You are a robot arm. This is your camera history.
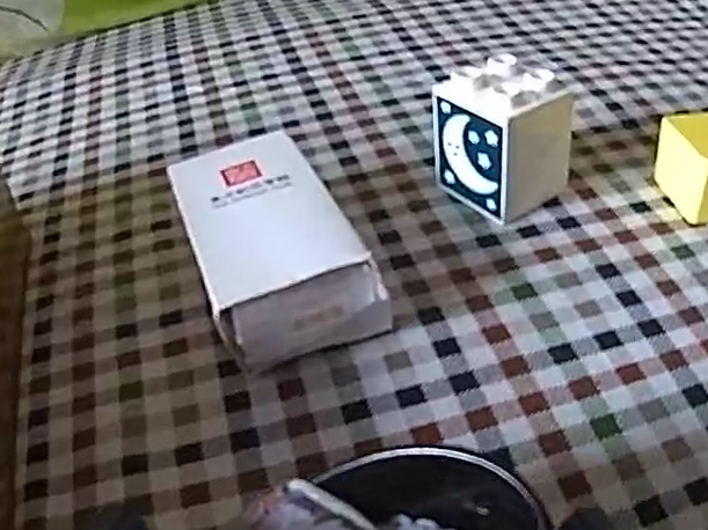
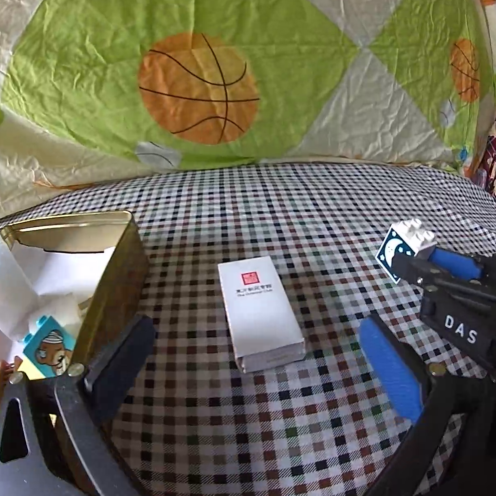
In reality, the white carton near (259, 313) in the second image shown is 4 cm wide.
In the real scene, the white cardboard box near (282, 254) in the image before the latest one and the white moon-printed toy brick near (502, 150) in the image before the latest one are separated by 7 cm, point to point.
